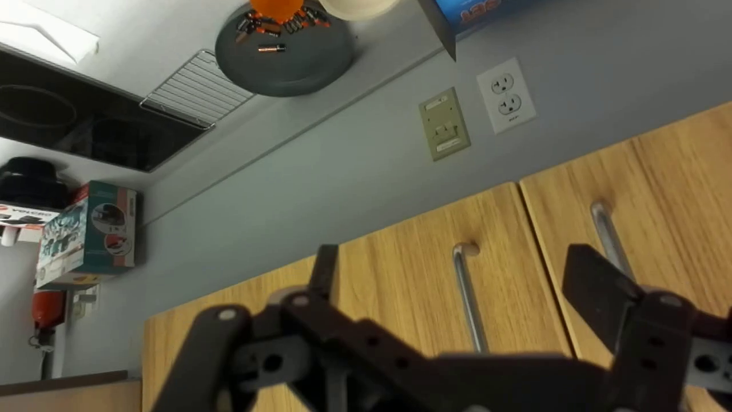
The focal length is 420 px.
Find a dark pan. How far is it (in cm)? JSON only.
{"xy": [286, 57], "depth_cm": 82.1}
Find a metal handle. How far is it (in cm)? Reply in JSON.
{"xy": [470, 298], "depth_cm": 25.9}
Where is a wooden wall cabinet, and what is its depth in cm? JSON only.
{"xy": [412, 286], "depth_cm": 29.2}
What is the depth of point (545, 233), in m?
0.25
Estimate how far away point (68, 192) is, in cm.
119.4
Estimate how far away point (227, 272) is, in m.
0.99
